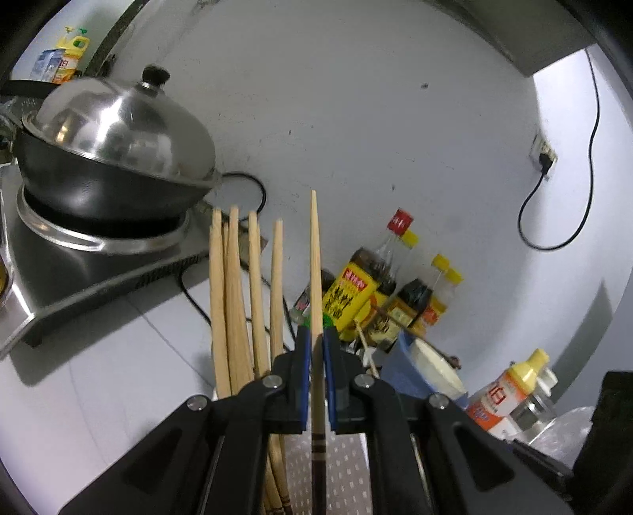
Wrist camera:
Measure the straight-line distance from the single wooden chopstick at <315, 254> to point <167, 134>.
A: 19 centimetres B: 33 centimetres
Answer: A
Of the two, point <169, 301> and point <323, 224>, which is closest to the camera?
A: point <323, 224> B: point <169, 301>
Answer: B
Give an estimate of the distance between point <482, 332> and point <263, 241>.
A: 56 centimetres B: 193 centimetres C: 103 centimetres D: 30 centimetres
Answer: A
